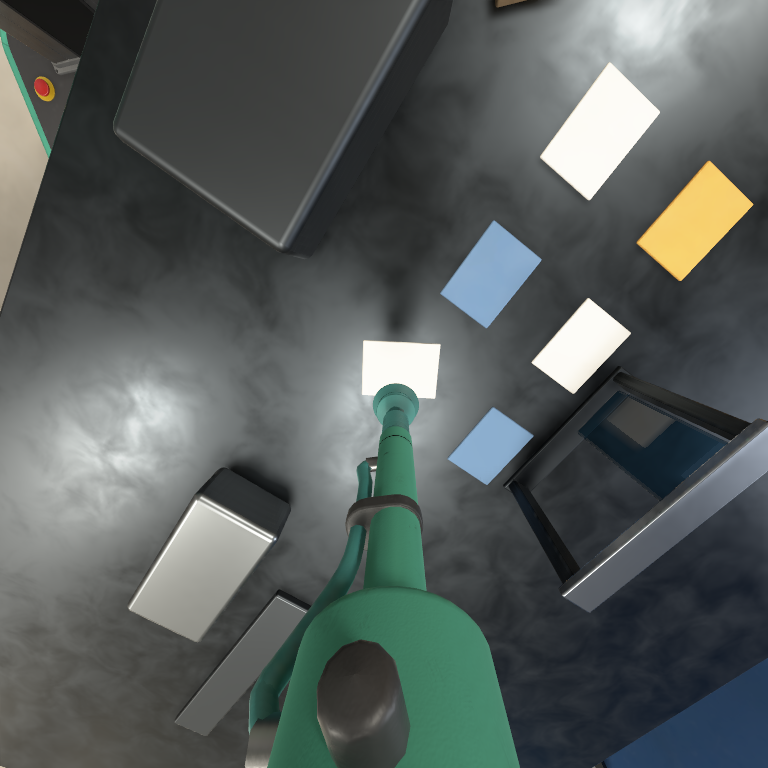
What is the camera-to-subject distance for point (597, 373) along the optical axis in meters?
0.34

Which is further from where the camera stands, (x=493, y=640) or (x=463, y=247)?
(x=493, y=640)

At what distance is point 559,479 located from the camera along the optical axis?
37.9 centimetres

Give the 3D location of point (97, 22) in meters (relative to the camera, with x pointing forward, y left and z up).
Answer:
(0.264, 0.233, 0.294)

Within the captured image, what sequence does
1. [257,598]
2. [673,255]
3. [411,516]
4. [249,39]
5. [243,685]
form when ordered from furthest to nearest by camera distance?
[243,685], [257,598], [673,255], [249,39], [411,516]

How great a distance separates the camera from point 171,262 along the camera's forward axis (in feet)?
1.04

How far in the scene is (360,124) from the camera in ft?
0.71

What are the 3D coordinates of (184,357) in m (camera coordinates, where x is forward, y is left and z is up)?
(0.347, 0.214, 0.028)

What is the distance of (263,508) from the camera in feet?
1.20

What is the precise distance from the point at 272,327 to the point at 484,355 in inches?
8.74

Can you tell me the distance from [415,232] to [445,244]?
0.03m

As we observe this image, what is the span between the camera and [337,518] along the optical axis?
405mm

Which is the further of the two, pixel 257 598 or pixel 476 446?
pixel 257 598

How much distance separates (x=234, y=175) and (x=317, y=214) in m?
0.06

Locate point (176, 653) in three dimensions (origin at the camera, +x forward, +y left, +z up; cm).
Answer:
(48.7, 31.2, -40.6)

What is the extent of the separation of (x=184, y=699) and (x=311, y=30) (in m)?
0.84

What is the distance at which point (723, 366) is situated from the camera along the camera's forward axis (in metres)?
0.33

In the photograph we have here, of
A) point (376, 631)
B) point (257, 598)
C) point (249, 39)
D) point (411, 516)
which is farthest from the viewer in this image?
point (257, 598)

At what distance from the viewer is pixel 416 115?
10.89 inches

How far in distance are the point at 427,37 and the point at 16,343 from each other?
1.595 feet

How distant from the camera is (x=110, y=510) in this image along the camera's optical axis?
16.18 inches

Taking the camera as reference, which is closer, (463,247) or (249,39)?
(249,39)

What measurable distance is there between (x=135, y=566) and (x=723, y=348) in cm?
74.5
